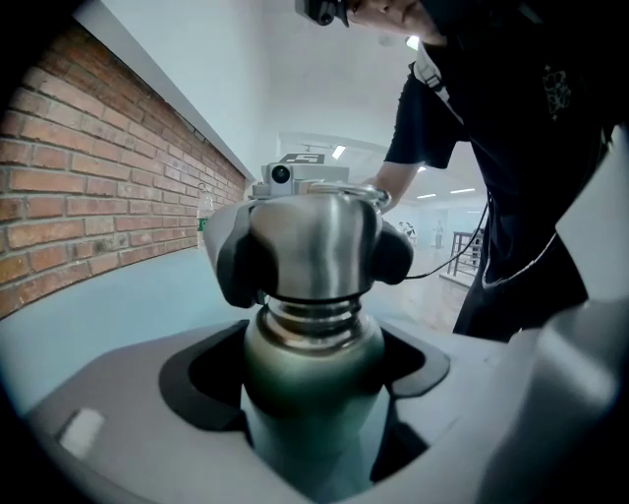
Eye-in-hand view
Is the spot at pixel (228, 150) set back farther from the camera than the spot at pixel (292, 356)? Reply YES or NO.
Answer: YES.
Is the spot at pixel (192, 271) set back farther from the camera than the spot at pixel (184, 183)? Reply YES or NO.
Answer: NO.
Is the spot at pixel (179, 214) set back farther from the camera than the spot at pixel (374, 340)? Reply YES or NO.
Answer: YES.
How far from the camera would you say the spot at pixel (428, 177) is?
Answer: The spot at pixel (428, 177) sits about 269.5 cm away.
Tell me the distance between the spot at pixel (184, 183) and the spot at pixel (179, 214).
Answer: 16.4 cm
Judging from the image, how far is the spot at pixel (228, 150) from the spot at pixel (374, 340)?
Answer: About 120.0 cm.
